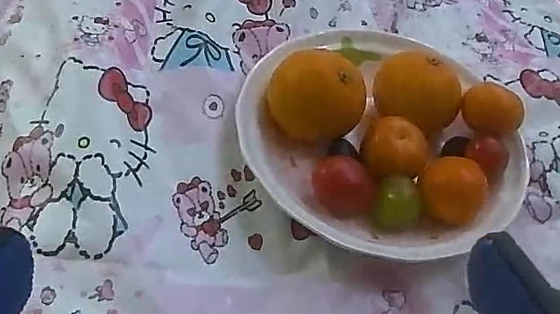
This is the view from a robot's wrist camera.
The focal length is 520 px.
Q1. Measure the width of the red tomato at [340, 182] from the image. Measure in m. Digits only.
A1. 0.04

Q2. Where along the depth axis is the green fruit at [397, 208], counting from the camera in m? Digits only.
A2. 0.29

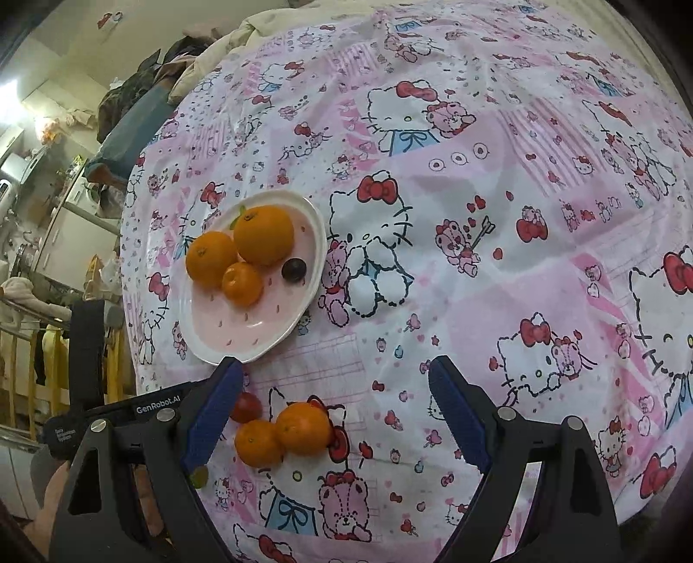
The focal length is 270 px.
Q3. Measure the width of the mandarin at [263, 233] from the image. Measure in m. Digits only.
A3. 0.06

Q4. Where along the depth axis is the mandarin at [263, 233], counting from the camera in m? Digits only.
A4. 0.24

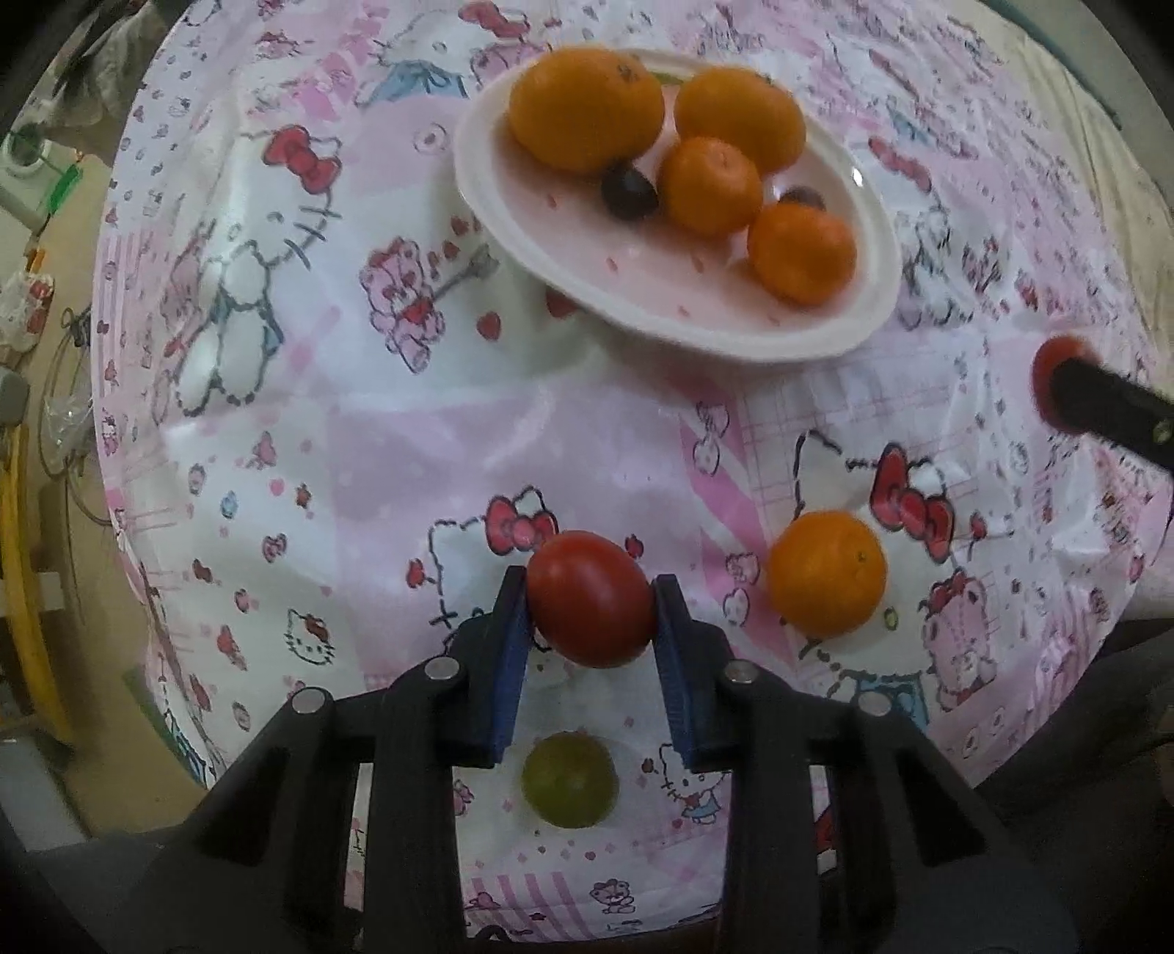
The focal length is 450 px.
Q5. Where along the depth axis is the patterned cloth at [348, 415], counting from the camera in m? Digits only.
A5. 0.13

